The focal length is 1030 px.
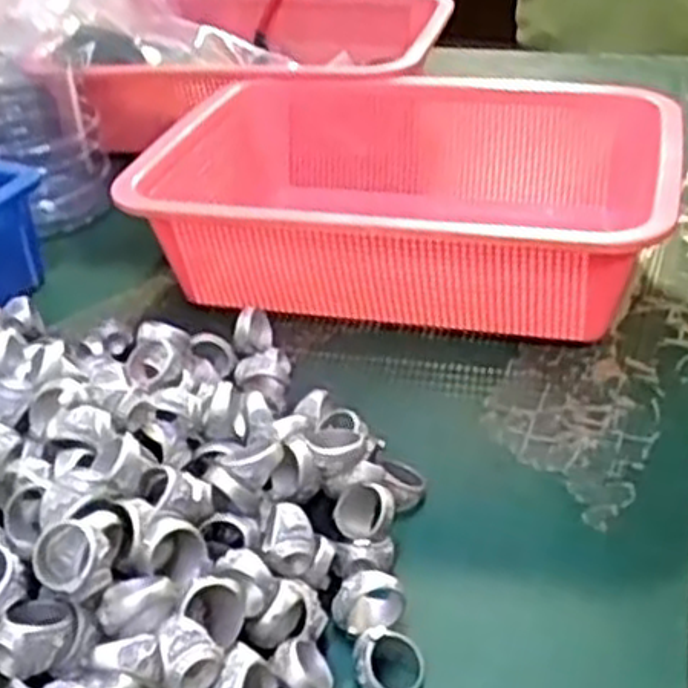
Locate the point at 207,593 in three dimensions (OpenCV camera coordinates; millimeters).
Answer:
(-48, 89, 369)

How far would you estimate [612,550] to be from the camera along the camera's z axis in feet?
1.43

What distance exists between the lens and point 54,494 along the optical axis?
0.36 metres

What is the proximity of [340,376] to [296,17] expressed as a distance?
0.45 metres

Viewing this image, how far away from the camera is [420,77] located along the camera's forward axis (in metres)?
0.69

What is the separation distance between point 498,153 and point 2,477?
44.5 cm

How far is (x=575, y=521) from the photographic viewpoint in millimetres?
448

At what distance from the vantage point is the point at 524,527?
1.469 feet

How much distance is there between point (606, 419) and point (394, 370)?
11.6 centimetres

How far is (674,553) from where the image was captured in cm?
43.2

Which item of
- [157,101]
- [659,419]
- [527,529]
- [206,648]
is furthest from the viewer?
[157,101]

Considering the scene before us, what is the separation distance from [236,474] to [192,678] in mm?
91

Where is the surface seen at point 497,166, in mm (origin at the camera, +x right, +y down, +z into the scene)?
(108, -125, 722)

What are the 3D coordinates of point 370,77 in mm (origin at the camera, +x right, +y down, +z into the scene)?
(17, -178, 688)

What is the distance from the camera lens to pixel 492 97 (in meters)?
0.68

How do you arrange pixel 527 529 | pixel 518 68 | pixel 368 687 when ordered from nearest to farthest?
pixel 368 687 < pixel 527 529 < pixel 518 68

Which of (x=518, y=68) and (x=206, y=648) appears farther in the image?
(x=518, y=68)

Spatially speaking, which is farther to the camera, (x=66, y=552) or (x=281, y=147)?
(x=281, y=147)

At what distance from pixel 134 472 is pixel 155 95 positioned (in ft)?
1.53

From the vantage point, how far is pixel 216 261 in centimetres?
56.6

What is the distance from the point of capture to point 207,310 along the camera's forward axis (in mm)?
599

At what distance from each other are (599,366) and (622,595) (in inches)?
6.09

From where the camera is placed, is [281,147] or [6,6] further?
[6,6]
